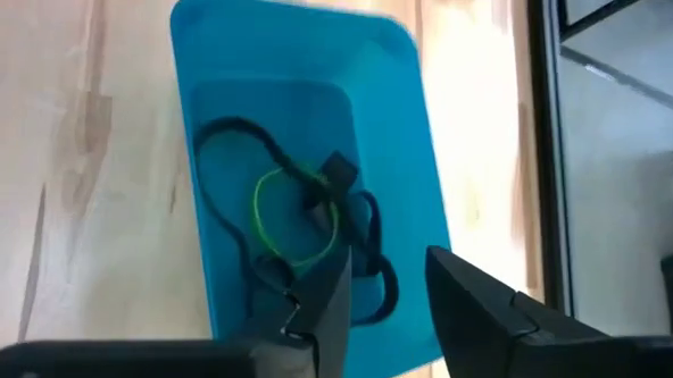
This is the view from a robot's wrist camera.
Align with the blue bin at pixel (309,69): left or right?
Left, that's it.

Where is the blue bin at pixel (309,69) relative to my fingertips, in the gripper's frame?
Shift 0.044 m to the left, 0.052 m up and 0.154 m forward.

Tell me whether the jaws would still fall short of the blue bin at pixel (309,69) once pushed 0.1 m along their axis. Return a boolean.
True

